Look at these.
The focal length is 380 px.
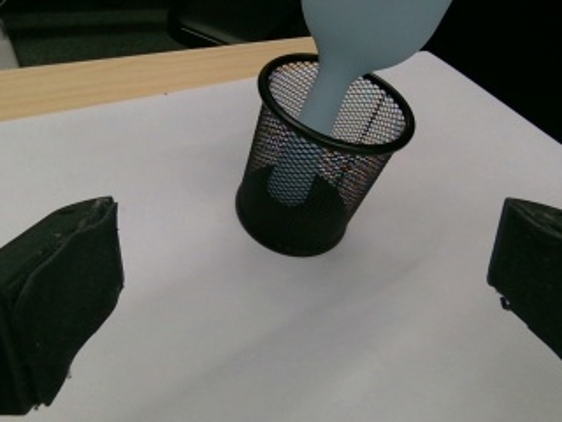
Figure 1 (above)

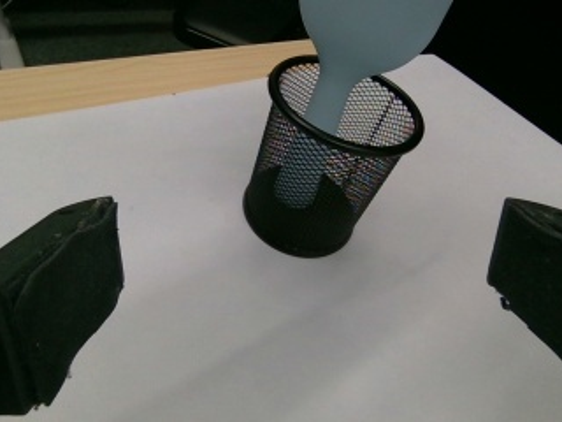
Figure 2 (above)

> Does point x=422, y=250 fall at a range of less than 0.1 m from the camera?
No.
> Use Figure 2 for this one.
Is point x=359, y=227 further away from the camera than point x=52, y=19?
No.
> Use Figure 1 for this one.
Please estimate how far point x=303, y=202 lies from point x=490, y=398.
0.160 m.
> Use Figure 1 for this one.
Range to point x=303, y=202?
0.222 m.
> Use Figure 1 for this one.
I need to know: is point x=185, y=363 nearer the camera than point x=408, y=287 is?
Yes.
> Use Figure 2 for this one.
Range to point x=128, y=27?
1.628 m.
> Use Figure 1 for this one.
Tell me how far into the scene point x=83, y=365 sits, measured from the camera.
0.185 m.
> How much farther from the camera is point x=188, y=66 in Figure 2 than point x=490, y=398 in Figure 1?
0.190 m.
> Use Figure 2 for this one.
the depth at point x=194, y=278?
0.228 m.
